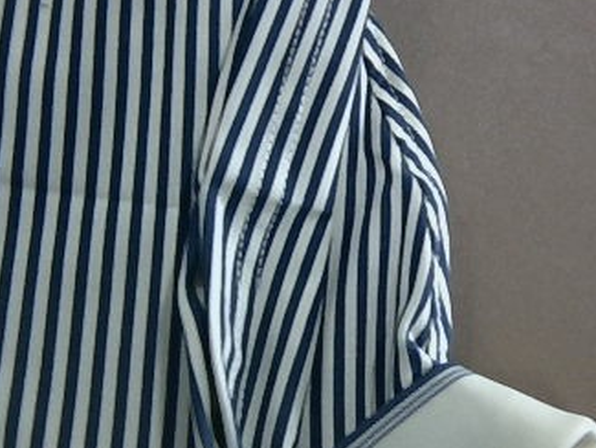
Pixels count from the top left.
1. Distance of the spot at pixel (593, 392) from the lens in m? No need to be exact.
0.23
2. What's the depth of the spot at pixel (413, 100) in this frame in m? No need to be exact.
0.24
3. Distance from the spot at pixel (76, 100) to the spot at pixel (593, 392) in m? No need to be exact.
0.16
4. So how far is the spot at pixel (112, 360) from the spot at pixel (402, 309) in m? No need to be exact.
0.07
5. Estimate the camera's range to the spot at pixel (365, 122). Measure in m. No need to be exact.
0.23
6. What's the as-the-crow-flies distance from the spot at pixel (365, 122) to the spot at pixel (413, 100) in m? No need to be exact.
0.02
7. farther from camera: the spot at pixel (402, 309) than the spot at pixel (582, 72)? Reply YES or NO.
NO.
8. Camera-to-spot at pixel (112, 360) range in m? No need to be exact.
0.21
